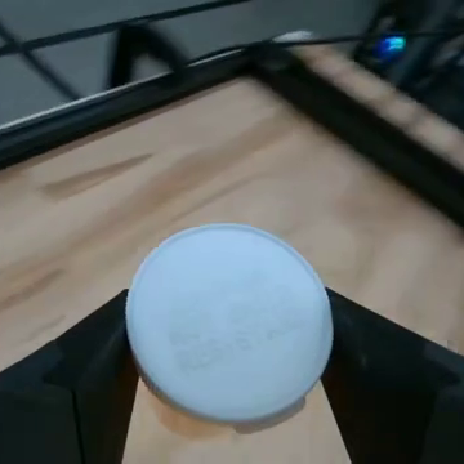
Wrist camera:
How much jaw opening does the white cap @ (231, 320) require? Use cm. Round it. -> About 4 cm.
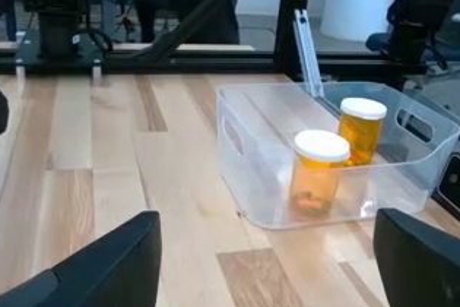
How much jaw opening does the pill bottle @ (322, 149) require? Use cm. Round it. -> About 4 cm.
